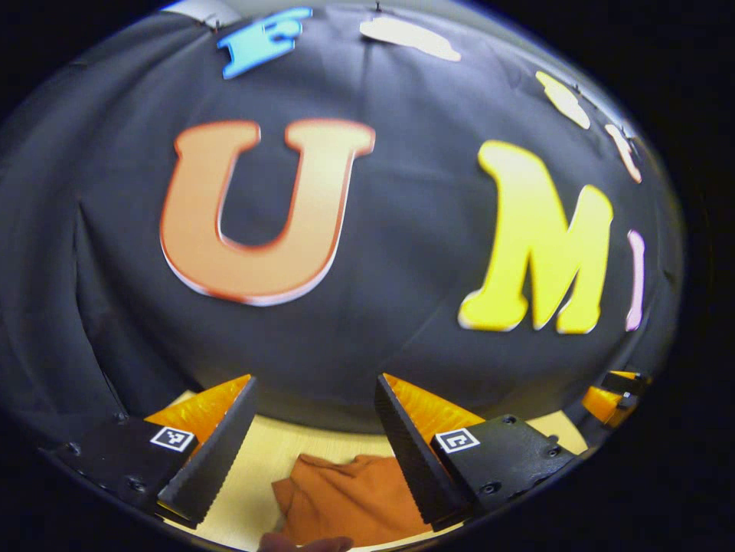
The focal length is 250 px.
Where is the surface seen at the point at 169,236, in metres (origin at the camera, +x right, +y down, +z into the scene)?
(-0.308, -0.075, 0.290)

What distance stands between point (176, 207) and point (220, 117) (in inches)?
7.95

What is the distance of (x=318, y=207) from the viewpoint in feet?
1.008

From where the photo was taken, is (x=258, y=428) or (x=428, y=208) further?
(x=258, y=428)

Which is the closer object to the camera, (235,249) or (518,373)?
(235,249)

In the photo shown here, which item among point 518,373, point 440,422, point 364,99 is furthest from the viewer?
point 518,373

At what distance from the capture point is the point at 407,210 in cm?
31.5

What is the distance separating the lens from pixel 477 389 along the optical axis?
1.212ft

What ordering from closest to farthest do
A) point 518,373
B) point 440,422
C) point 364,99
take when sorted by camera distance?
point 440,422
point 364,99
point 518,373

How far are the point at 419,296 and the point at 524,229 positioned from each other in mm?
214

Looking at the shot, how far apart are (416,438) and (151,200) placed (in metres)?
0.491

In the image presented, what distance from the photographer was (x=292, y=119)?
0.295 metres

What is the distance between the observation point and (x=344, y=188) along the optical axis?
307mm

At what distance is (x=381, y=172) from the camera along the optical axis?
0.310 m

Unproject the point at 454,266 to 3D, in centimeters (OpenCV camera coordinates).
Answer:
(12.2, -1.5, 32.7)

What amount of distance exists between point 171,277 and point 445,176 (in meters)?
0.450

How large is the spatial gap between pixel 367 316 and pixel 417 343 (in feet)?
0.286

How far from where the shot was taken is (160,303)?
0.296 m

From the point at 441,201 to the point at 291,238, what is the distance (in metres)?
0.213

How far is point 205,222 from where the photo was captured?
294mm

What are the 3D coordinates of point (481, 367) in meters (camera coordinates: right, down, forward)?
(0.201, 0.170, 0.357)

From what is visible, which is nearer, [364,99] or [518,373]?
[364,99]

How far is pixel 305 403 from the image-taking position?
34.8 centimetres
